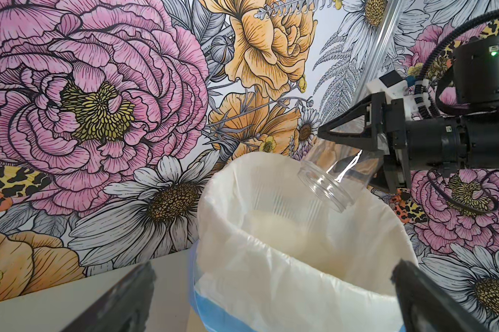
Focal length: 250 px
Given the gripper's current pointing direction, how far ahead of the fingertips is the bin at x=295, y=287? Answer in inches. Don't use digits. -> three inches
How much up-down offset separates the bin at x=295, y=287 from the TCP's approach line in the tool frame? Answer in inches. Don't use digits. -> down by four inches
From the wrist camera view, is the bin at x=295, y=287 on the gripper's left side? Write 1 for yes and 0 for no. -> 0
